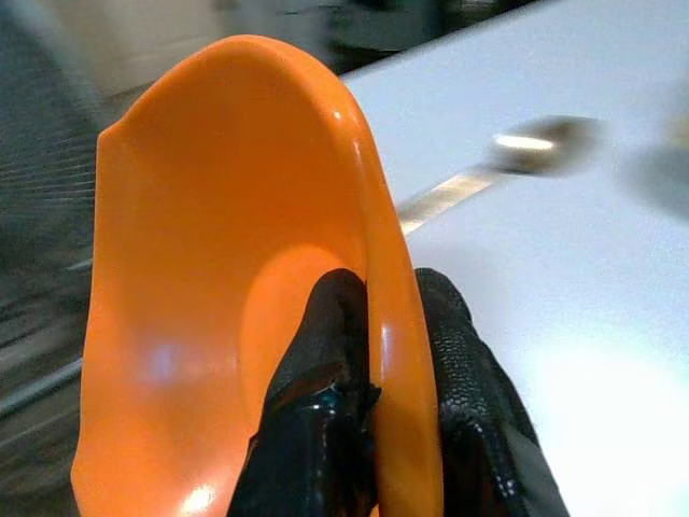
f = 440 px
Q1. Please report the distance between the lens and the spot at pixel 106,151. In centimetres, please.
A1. 15.3 centimetres.

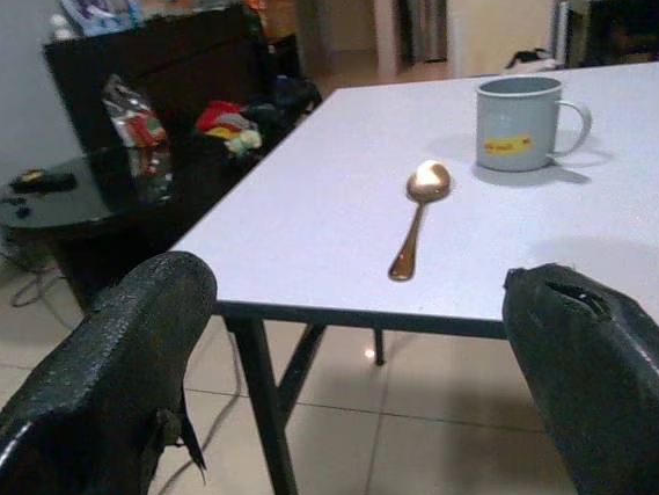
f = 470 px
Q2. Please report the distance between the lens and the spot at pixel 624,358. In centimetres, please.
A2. 6.6 centimetres.

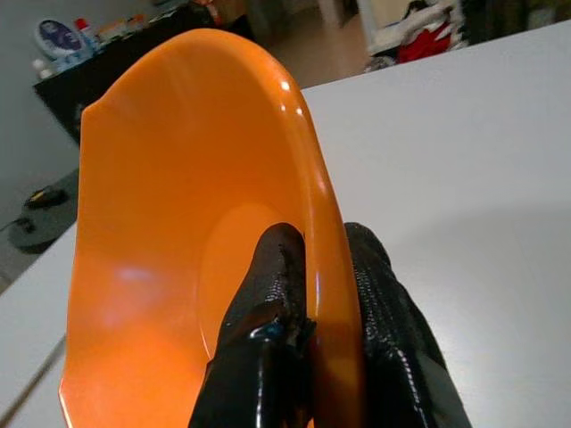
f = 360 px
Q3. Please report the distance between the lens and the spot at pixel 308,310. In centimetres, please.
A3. 6.3 centimetres.

